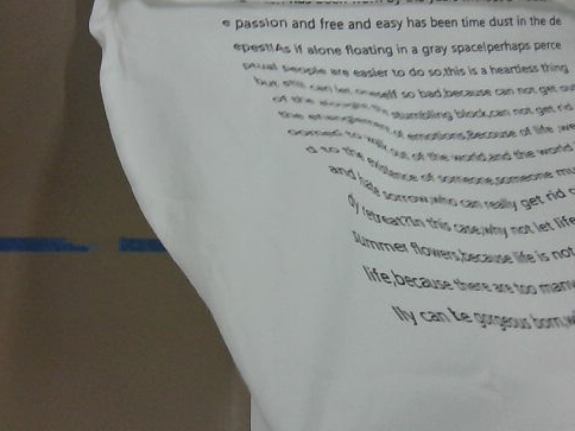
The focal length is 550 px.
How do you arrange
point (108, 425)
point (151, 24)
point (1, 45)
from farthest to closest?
point (108, 425) > point (1, 45) > point (151, 24)

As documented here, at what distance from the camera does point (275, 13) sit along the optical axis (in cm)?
34.3

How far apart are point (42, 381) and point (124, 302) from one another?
7.7 centimetres

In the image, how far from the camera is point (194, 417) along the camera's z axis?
410mm

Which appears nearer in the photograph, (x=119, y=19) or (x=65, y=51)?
(x=119, y=19)

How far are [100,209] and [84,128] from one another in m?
0.06

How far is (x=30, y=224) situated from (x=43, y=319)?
0.07 m

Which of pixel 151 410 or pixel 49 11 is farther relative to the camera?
pixel 151 410

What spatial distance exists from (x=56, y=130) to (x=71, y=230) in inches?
2.85

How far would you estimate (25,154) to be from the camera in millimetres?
374

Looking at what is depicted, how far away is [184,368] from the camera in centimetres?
40.7

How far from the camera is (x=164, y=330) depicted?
0.40 metres

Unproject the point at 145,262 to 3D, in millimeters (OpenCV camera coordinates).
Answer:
(-103, 35, 397)

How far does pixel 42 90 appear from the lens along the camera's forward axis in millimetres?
375

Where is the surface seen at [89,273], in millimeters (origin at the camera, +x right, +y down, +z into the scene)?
(-141, 42, 389)

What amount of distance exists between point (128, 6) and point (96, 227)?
15.3cm

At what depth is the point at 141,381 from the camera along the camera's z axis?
0.40m

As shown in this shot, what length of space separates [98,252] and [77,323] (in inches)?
2.06

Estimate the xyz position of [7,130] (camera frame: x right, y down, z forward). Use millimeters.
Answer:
(-194, -59, 370)

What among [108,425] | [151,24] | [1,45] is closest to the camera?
[151,24]

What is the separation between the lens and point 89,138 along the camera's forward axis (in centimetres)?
38.5

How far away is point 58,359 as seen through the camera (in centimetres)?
38.4

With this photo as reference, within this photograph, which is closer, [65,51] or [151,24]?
[151,24]
